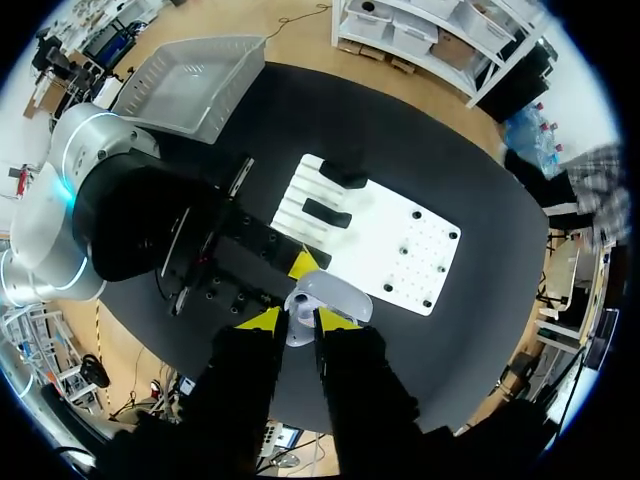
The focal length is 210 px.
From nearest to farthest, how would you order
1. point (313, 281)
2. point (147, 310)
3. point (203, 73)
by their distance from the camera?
point (313, 281) → point (147, 310) → point (203, 73)

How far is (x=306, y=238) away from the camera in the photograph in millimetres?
306

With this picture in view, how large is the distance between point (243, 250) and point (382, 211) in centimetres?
21.9

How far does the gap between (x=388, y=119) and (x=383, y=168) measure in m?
0.102

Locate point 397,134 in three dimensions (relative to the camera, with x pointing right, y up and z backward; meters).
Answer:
(0.157, 0.173, -0.316)

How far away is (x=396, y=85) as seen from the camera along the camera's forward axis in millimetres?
1102

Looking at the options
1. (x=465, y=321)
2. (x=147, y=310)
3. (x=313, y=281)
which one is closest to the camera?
(x=313, y=281)

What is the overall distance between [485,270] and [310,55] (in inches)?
65.01

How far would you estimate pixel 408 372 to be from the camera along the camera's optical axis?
29.3 cm

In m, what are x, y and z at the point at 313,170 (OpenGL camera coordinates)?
(0.009, 0.095, -0.310)

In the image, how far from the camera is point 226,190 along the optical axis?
131mm

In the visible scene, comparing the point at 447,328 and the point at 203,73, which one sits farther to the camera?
the point at 203,73

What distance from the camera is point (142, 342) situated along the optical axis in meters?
0.317

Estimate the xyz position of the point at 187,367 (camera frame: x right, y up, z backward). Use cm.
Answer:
(-24.0, -26.9, -31.0)

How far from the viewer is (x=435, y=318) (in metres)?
0.296

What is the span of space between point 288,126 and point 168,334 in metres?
0.449

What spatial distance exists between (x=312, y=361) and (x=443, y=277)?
258mm

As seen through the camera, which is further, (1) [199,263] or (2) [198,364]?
(2) [198,364]

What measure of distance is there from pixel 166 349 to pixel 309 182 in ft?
1.407

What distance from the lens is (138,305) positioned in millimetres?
319

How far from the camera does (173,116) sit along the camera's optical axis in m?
0.340

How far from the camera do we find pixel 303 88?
32.8 cm

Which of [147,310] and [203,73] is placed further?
[203,73]
